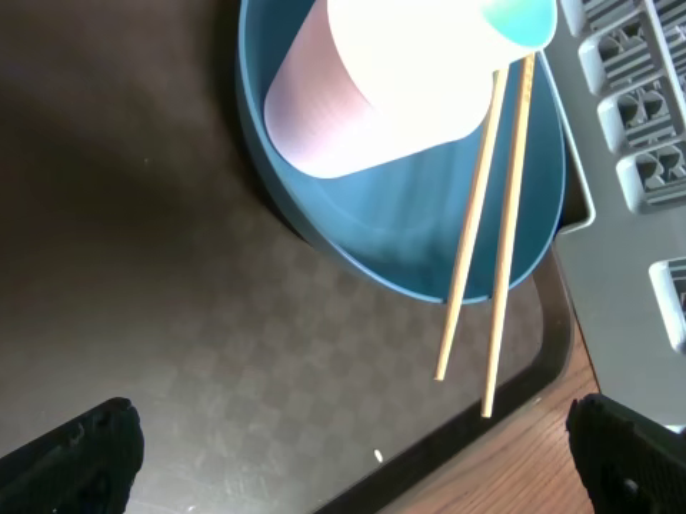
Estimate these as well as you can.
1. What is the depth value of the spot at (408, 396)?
Its depth is about 24.5 centimetres.
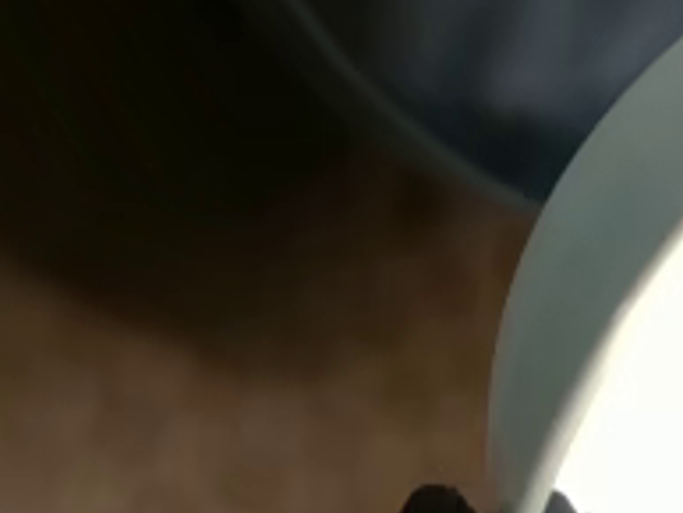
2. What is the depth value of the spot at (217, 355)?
Its depth is about 21.3 centimetres.
